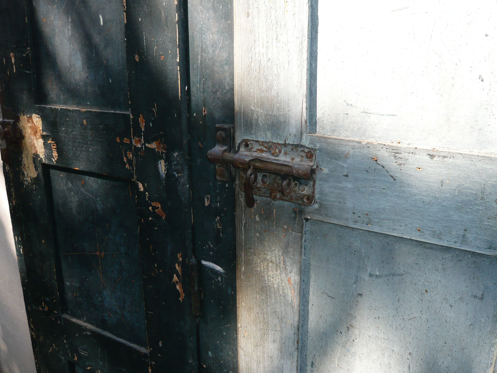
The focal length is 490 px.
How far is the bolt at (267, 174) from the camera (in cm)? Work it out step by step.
Edge pixels: (207, 158), (315, 179)
True size ≈ 12.7 cm
Size in pixels = √((315 − 207)² + (179 − 158)²) = 110 px
Distance from the camera = focal length × true size / size in pixels = 490 × 12.7 / 110 = 56.6 cm
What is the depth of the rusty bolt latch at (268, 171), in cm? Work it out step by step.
Edge pixels: (206, 156), (315, 186)
True size ≈ 13.0 cm
Size in pixels = √((315 − 206)² + (186 − 156)²) = 113 px
Distance from the camera = focal length × true size / size in pixels = 490 × 13.0 / 113 = 56.4 cm
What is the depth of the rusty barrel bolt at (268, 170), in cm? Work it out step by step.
Edge pixels: (206, 155), (315, 185)
True size ≈ 13.0 cm
Size in pixels = √((315 − 206)² + (185 − 155)²) = 113 px
Distance from the camera = focal length × true size / size in pixels = 490 × 13.0 / 113 = 56.4 cm
